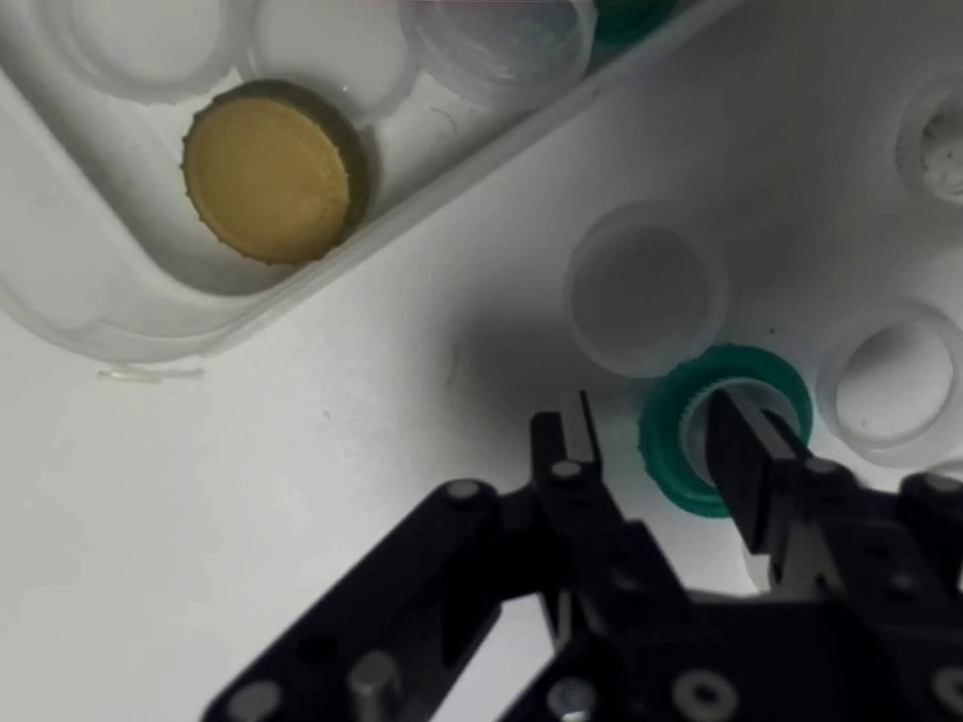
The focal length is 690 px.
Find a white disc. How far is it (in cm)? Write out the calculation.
Location: (645, 292)
Edge pixels: (601, 217), (683, 361)
Size in pixels = √((683 − 601)² + (361 − 217)²) = 166 px
True size ≈ 4.3 cm
Distance = focal length × true size ÷ size in pixels = 690 × 4.3 ÷ 166 = 17.9 cm
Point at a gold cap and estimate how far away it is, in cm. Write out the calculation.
Location: (265, 170)
Edge pixels: (208, 229), (343, 115)
Size in pixels = √((343 − 208)² + (229 − 115)²) = 177 px
True size ≈ 3.9 cm
Distance = focal length × true size ÷ size in pixels = 690 × 3.9 ÷ 177 = 15.2 cm
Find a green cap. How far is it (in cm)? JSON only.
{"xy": [676, 422], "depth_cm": 17.4}
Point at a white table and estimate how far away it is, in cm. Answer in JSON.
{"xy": [190, 561], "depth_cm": 18.3}
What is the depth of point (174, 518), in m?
0.18
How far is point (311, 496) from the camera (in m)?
0.18
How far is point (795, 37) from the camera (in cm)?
16.5
